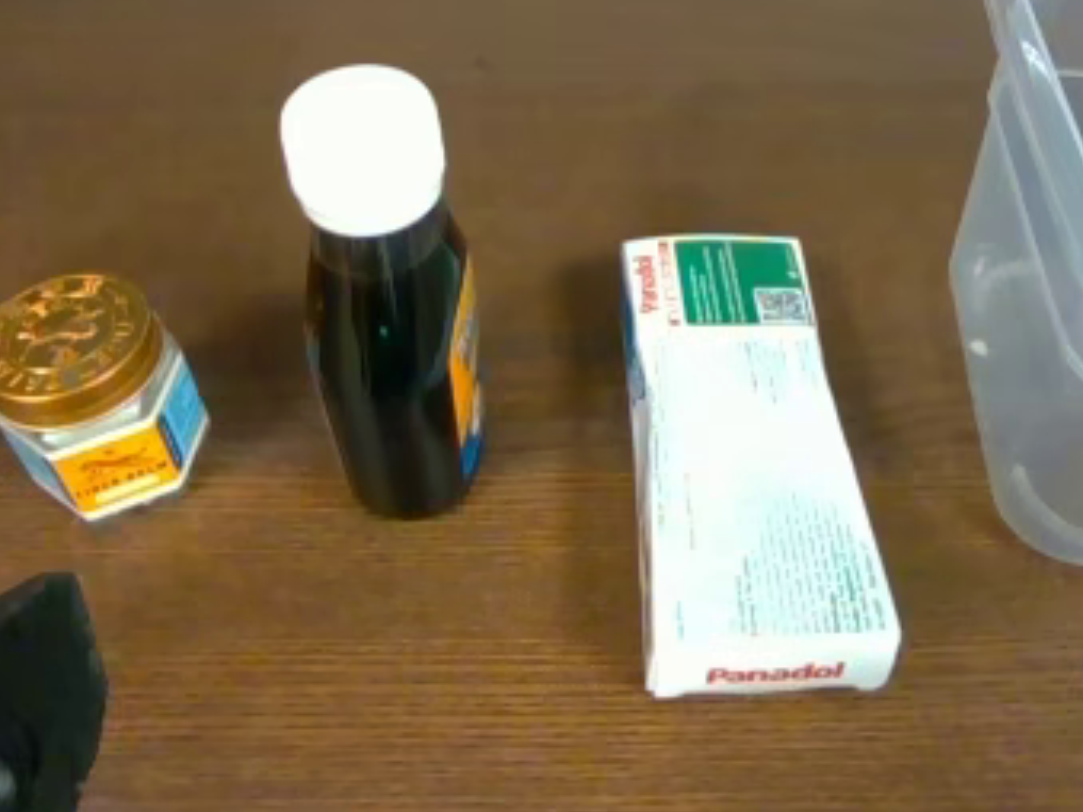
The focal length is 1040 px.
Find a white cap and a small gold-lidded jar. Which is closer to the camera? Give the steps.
White cap: pixel (362, 129), depth ≈ 19.6 cm
Small gold-lidded jar: pixel (84, 378), depth ≈ 22.8 cm
Depths: 19.6 < 22.8
Answer: white cap
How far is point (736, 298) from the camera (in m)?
0.276
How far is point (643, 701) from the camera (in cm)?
23.0
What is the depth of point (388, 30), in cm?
42.3
